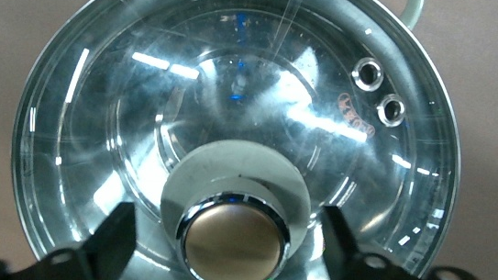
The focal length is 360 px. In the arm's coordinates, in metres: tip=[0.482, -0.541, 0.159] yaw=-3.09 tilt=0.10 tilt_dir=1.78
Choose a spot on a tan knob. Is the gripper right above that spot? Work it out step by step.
Tan knob: pixel (235, 240)
Spot straight below the gripper: (229, 227)
Gap right in the picture ≈ 0.004 m
Gap up in the picture ≈ 0.012 m, after correcting for the viewing angle (in raw pixels, the point is below the landing spot)
Picture right, in the arm's axes = (cos(yaw), sin(yaw)) = (cos(-3.09), sin(-3.09)) = (-0.999, -0.052)
Picture up, in the arm's axes = (-sin(yaw), cos(yaw)) = (0.052, -0.999)
Move = gap right × picture right + gap up × picture up = 0.004 × (-0.999, -0.052) + 0.012 × (0.052, -0.999) = (-0.003, -0.012) m
New position = tip + move = (0.482, -0.541) + (-0.003, -0.012) = (0.479, -0.553) m
Distance to move = √((-0.003)² + (-0.012)²) = 0.012 m
Lined up (within 0.02 m)? 0.012 < 0.02, so yes
